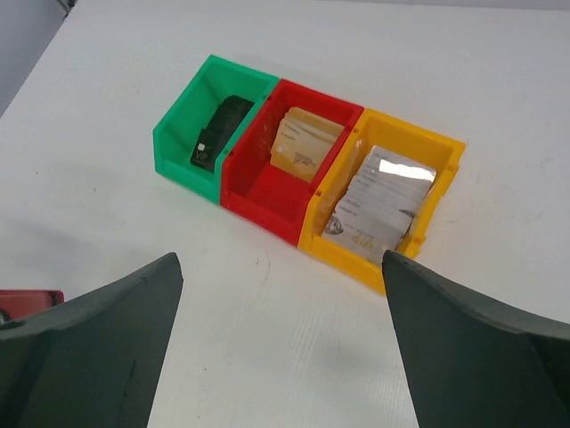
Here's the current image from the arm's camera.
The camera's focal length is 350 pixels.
estimated depth of the spot at pixel [159, 151] ... 48 cm.
the spot at pixel [358, 226] camera distance ... 42 cm.
range to the spot at pixel [201, 300] ... 45 cm.
